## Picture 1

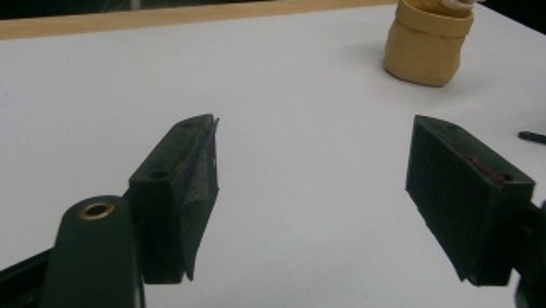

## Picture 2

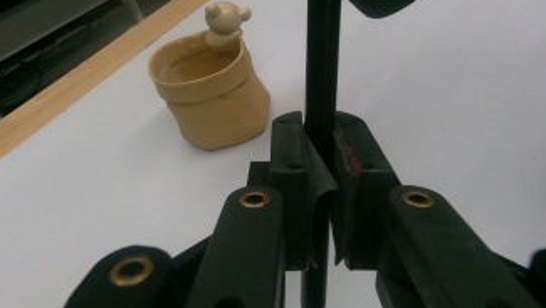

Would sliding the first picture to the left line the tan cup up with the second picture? yes
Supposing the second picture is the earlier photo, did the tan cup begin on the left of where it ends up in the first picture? yes
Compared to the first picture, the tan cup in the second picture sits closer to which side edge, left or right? left
